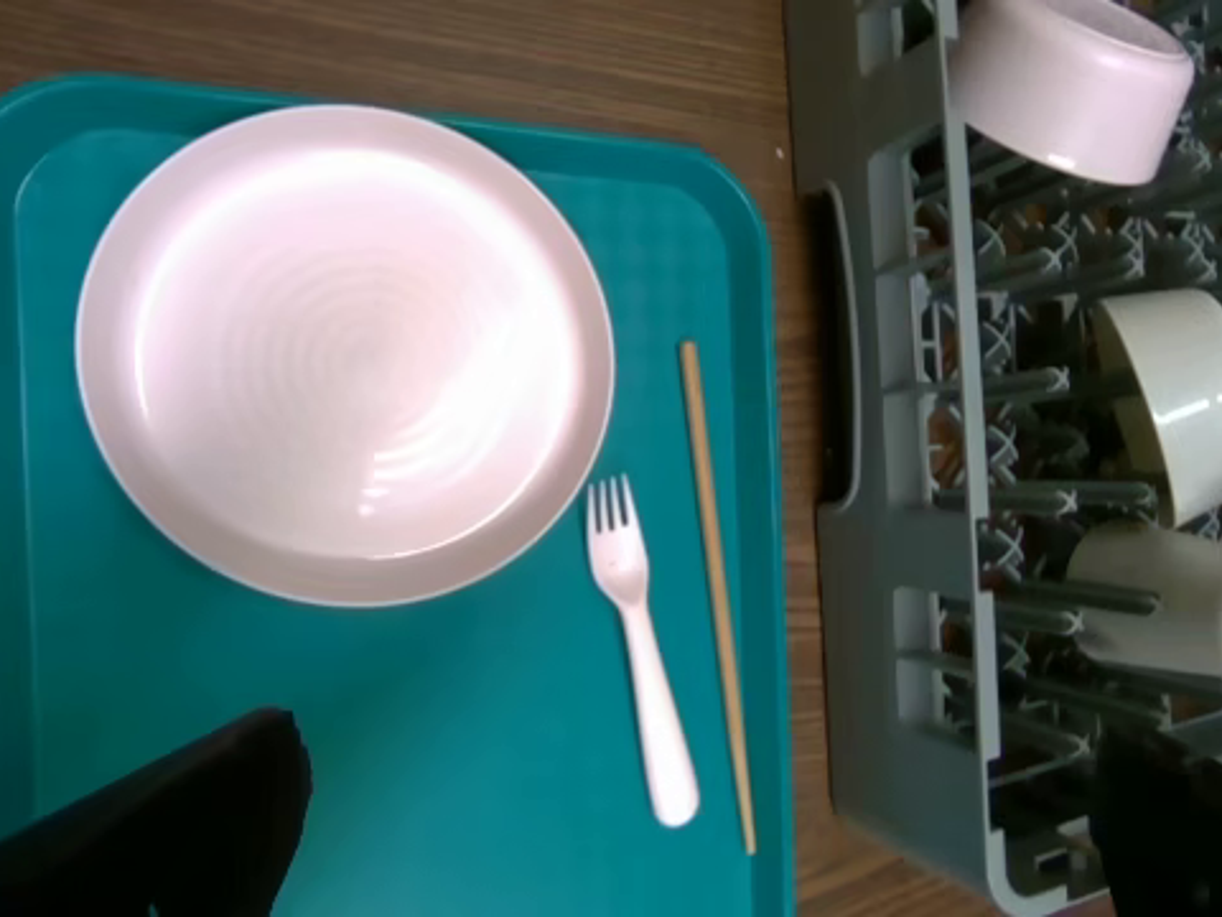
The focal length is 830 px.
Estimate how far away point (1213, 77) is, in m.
0.505
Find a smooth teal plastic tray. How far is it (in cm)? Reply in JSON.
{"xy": [454, 696], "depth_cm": 33.6}
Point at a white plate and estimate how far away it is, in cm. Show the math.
Pixel: (347, 355)
Edges: (344, 108), (344, 604)
Size in pixels = 604 - 108 = 496 px
Actual size ≈ 18.3 cm
Distance from the camera = focal length × actual size / size in pixels = 830 × 18.3 / 496 = 30.6 cm
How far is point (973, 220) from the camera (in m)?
0.414
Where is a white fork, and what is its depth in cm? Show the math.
Pixel: (617, 551)
Edges: (601, 481), (677, 827)
Size in pixels = √((677 - 601)² + (827 - 481)²) = 354 px
Actual size ≈ 15.8 cm
Distance from the camera = focal length × actual size / size in pixels = 830 × 15.8 / 354 = 37.0 cm
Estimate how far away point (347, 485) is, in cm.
31.8
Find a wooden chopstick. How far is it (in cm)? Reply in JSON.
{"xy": [686, 352], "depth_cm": 37.5}
